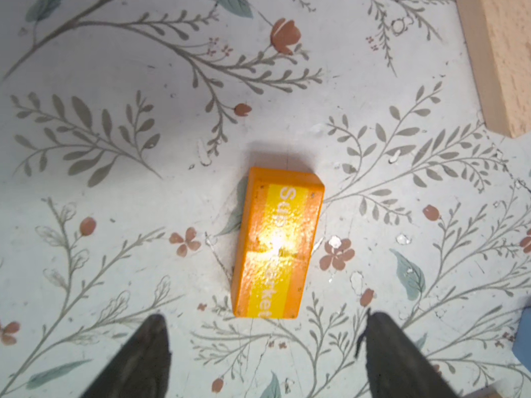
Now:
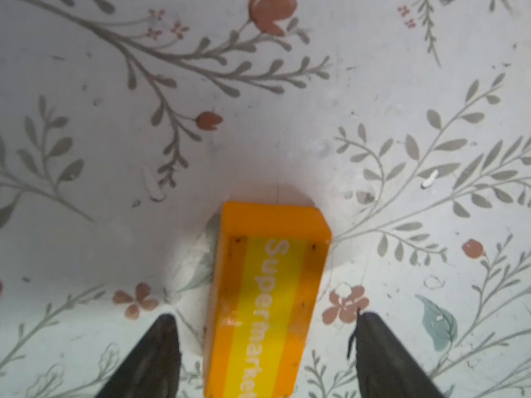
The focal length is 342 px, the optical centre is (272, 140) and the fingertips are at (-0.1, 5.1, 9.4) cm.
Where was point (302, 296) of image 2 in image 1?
[304, 235]
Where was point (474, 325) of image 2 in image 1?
[438, 278]
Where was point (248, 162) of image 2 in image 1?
[267, 139]
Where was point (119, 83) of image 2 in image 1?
[187, 83]
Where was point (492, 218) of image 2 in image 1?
[443, 188]
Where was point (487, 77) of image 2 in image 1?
[430, 84]
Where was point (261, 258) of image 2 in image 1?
[277, 202]
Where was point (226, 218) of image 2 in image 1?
[254, 175]
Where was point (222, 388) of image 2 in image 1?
[247, 306]
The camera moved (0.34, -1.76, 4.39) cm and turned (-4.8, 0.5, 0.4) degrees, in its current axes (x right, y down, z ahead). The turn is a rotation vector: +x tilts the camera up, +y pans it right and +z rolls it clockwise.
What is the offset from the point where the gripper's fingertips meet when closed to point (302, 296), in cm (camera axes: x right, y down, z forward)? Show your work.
In image 1: (304, 235)
Lens distortion: small
Corrected for the turn = (304, 235) rotated by (4.8, -0.5, -0.4) degrees = (301, 205)
Parallax in y = 205 - 296 = -91 px
Pixels from centre = 205 - 140 = 65 px
Depth = (focal length · move down - pixels from centre · move ahead) / parallax = (342 · (-1.76) - 65 · 4.39) / (-91) = (-601.92 - 285.35) / (-91) = -887.27 / (-91) = 9.8 cm
Right of the camera ≈ 0.9 cm
Down from the camera ≈ 4.2 cm
Offset = (right, down, depth) - fingertips = (0.9, 4.2, 9.8) - (-0.1, 5.1, 9.4) = (1.0, -0.9, 0.4) cm
Would the fingertips close on that exact spot? maybe
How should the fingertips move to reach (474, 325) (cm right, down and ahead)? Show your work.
In image 1: (438, 278)
Lens distortion: small
Corrected for the turn = (438, 278) rotated by (4.8, -0.5, -0.4) degrees = (430, 244)
Parallax in y = 244 - 325 = -81 px
Pixels from centre = 244 - 140 = 104 px
Depth = (focal length · move down - pixels from centre · move ahead) / parallax = (342 · (-1.76) - 104 · 4.39) / (-81) = (-601.92 - 456.56) / (-81) = -1058.48 / (-81) = 13.1 cm
Right of the camera ≈ 7.8 cm
Down from the camera ≈ 6.7 cm
Offset = (right, down, depth) - fingertips = (7.8, 6.7, 13.1) - (-0.1, 5.1, 9.4) = (7.9, 1.6, 3.7) cm
Would the fingertips close on that exact spot? no
